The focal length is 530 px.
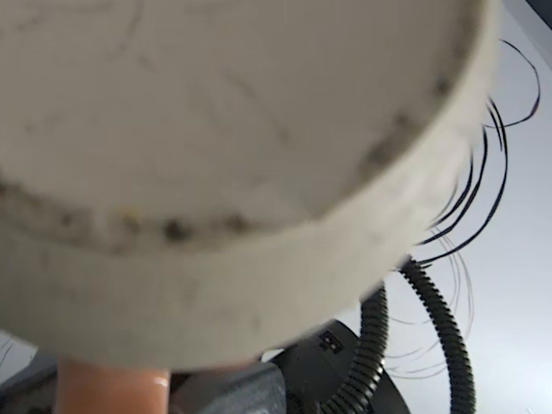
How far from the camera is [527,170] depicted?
0.823 meters

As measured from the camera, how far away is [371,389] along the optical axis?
0.844ft

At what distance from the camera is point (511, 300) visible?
808 mm

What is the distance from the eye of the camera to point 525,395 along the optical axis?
2.648ft

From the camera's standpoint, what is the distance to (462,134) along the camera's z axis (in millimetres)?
65

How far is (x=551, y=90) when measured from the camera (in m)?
0.839

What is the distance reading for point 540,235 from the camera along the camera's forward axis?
82.2 cm

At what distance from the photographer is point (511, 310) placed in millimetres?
807
